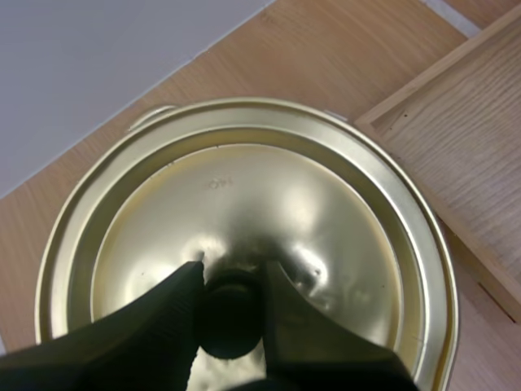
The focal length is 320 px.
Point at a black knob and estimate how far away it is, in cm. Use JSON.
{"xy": [229, 317], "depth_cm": 10.9}
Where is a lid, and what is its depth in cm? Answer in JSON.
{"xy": [277, 195], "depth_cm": 13.9}
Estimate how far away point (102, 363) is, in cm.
5.7
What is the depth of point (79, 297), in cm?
13.6
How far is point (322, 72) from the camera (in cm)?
26.2
